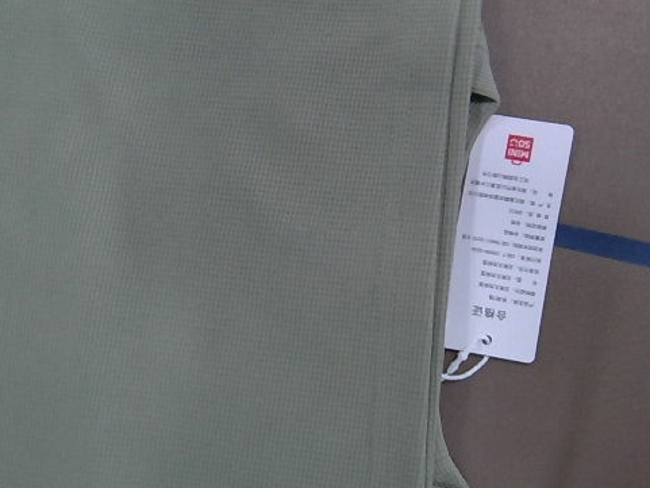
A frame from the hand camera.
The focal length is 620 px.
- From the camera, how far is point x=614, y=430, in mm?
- 249 mm.
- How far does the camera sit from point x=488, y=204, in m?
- 0.262 m.
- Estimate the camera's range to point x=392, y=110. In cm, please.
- 26.5 cm.
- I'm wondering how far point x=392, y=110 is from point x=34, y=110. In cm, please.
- 15.8 cm.
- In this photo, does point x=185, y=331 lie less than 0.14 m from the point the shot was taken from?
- No.
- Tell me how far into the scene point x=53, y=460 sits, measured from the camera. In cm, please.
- 26.5 cm.
